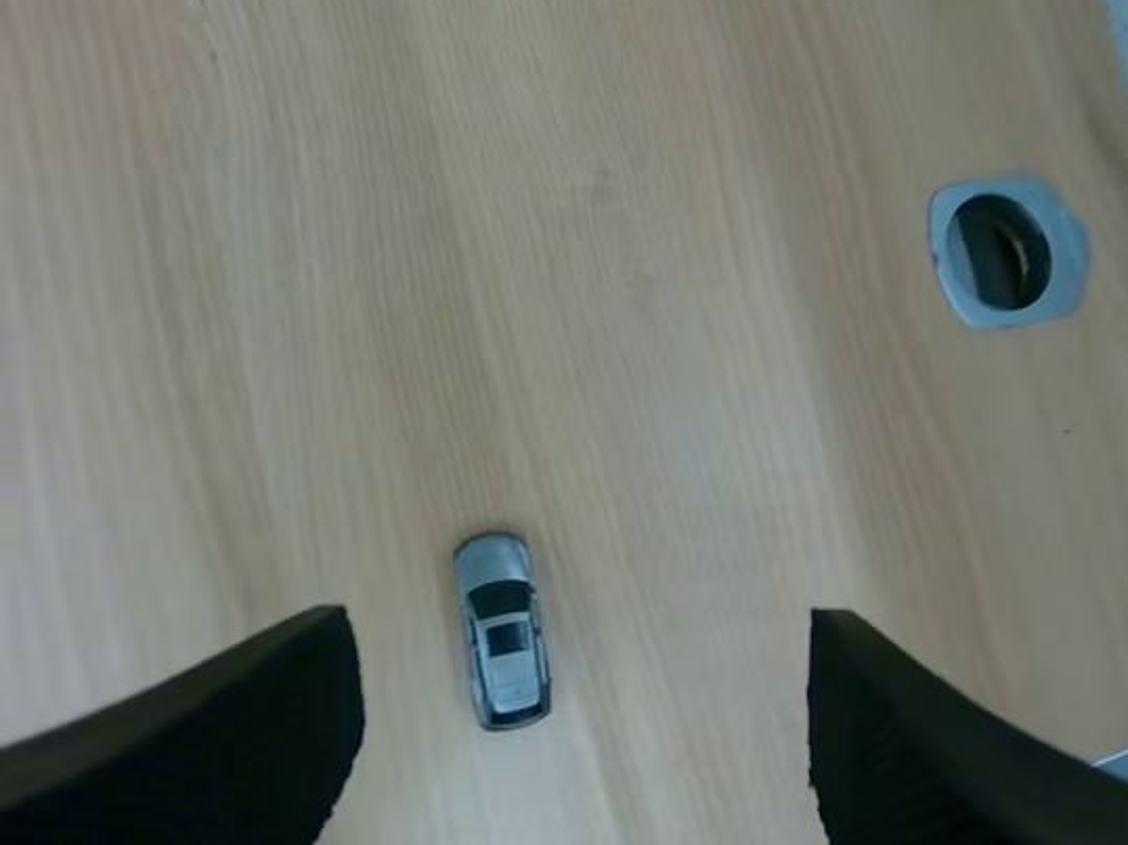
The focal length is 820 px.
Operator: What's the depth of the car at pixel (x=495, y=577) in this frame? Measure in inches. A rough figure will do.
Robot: 11
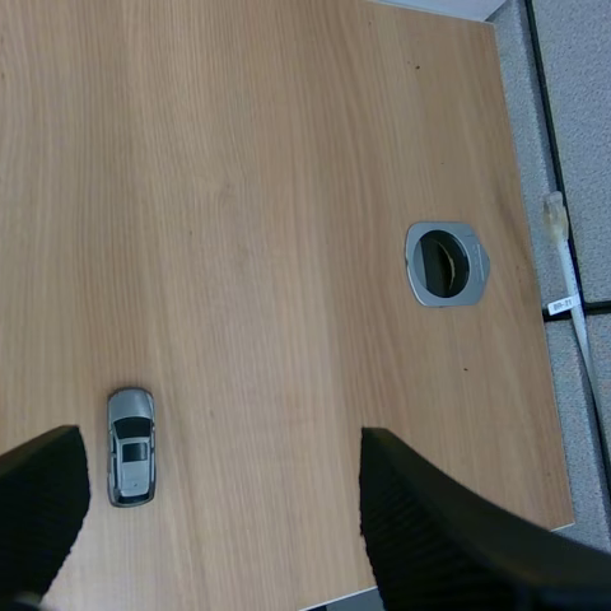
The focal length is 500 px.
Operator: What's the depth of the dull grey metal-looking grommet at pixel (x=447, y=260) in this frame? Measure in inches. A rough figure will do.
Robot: 16
